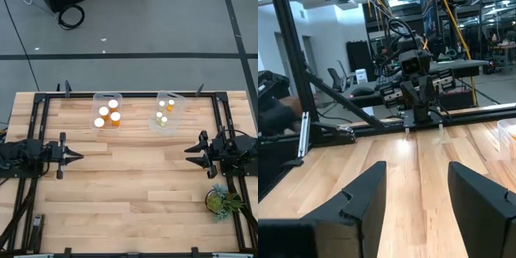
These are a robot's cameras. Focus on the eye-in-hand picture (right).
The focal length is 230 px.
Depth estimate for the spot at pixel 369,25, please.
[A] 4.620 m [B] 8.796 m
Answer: A
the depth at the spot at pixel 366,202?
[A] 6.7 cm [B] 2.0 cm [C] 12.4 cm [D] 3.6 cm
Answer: A
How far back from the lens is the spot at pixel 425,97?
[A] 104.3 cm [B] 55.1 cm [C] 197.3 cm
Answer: B
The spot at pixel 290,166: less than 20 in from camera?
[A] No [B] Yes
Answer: A
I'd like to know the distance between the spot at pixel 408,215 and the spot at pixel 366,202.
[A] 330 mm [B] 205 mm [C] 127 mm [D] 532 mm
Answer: A
